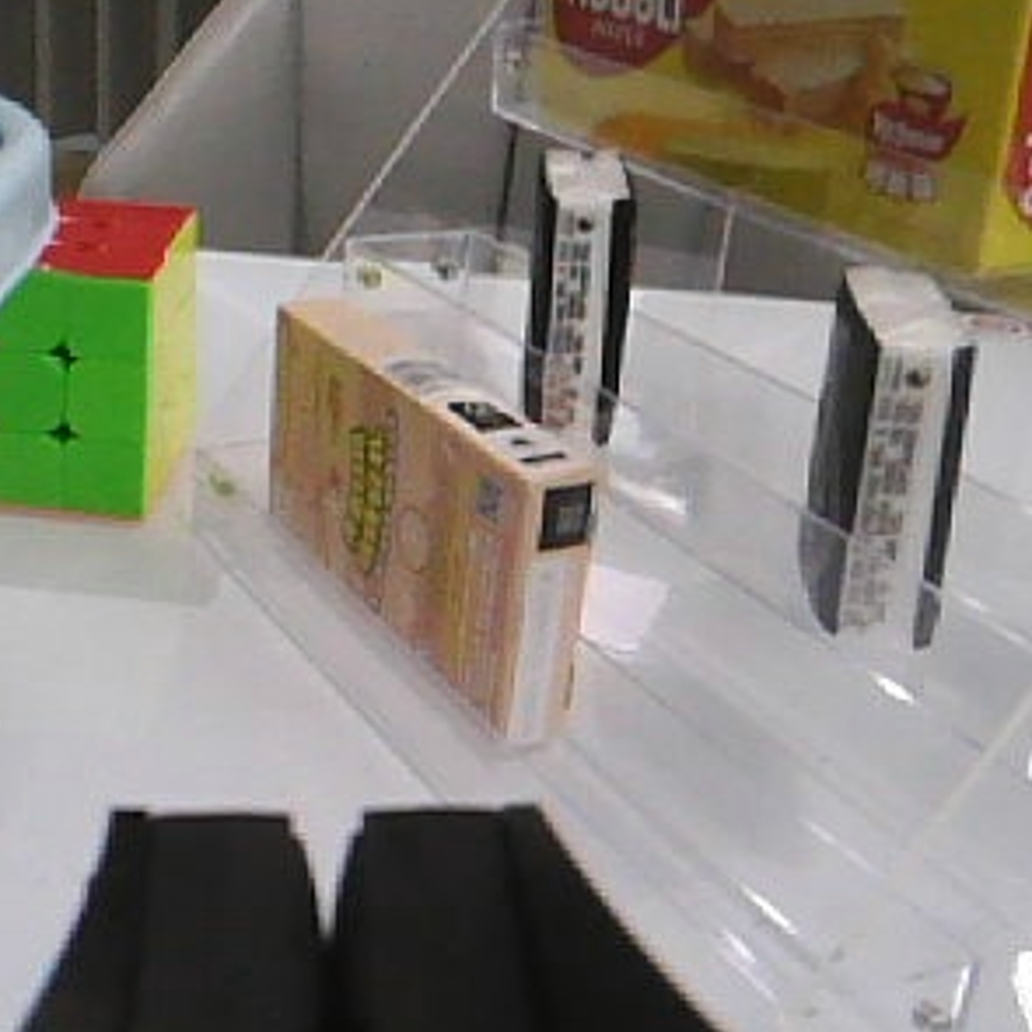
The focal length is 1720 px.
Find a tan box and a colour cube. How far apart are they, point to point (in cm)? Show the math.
Tan box: at (453, 512), depth: about 48.1 cm
Colour cube: at (78, 383), depth: about 58.5 cm
Gap in the image plane: about 12.5 cm
Depth gap = 58.5 - 48.1 = 10.4 cm
Straight-line distance = sqrt(gap in the image plane^2 + depth gap^2) = sqrt(12.5^2 + 10.4^2) = 16.3 cm
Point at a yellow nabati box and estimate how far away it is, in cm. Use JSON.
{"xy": [879, 43], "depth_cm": 43.8}
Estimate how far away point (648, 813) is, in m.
0.465
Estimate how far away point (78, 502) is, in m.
0.605
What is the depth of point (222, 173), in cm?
103.6
